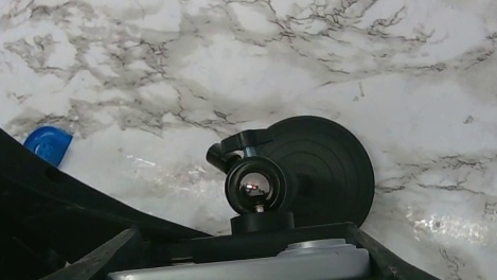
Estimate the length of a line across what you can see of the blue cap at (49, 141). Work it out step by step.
Actual size ≈ 3.8 cm
Endpoints: (33, 131), (64, 151)
Apparent size = √((64 − 33)² + (151 − 131)²) = 37 px
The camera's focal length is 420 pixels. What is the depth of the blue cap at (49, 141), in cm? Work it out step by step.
Depth = focal length × actual size ÷ apparent size = 420 × 3.8 ÷ 37 = 43.1 cm
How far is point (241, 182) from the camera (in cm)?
17.9
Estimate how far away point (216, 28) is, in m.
0.390
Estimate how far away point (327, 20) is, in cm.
36.1
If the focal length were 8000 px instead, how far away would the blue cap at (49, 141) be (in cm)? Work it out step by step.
Depth = focal length × actual size ÷ apparent size = 8000 × 3.8 ÷ 37 = 821.6 cm
